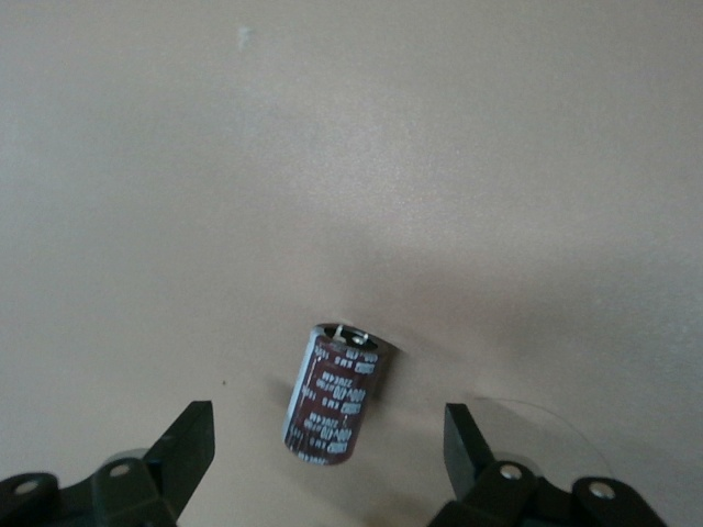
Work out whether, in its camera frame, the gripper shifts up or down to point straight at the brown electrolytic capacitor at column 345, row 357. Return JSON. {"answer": "up"}
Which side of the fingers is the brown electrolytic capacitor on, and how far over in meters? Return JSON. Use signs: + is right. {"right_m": 0.007}
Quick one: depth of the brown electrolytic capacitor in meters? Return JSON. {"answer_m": 0.151}
